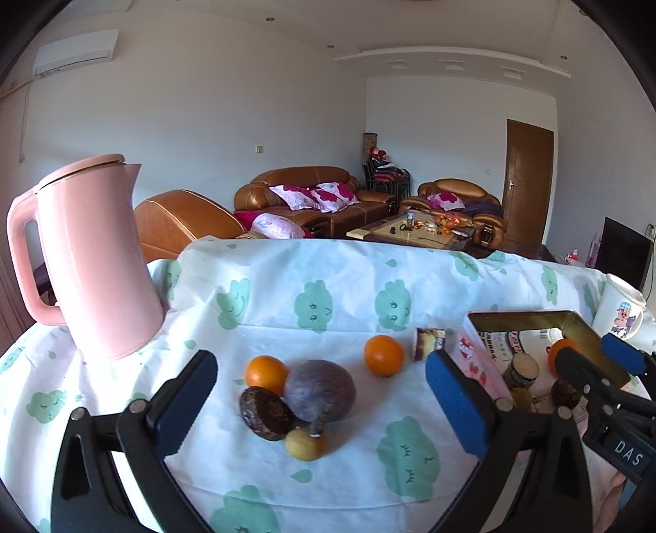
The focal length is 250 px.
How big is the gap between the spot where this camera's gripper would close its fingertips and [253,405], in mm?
67

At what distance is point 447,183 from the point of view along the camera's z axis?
3.398 m

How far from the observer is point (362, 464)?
5.32 inches

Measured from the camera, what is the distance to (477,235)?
9.148 ft

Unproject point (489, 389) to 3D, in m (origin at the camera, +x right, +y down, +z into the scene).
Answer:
(0.130, 0.084, 0.148)

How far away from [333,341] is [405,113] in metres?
4.744

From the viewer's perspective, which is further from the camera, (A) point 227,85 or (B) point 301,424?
(A) point 227,85

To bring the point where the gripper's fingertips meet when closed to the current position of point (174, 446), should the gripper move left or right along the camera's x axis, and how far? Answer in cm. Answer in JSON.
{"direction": "left", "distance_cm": 4.8}

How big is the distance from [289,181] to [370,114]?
270.7 centimetres

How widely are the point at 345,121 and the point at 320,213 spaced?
2448mm

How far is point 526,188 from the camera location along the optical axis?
2903 mm

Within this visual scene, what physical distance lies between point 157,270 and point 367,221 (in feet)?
8.980

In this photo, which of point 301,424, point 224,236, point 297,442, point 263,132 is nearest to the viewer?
point 297,442

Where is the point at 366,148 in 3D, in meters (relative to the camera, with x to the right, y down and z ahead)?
(0.850, -2.453, 4.141)

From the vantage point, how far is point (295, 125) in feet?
9.265

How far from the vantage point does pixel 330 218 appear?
7.664 feet

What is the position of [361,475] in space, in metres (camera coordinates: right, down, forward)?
(0.027, 0.129, 0.127)

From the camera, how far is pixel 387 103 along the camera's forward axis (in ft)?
12.011

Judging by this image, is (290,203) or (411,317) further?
(290,203)

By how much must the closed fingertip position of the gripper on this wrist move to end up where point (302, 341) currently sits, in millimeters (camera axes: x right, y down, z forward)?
(-18, 28, 123)

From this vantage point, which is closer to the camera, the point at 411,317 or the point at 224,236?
the point at 411,317

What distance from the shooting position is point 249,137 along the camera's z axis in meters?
2.369

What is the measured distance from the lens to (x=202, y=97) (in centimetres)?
175.9

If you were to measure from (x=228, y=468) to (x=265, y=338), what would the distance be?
0.477 ft

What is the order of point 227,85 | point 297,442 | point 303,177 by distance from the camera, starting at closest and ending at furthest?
point 297,442 < point 227,85 < point 303,177

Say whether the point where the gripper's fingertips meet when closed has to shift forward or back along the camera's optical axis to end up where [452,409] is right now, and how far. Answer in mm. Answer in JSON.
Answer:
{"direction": "back", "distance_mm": 54}

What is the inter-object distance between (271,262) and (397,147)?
4552 millimetres
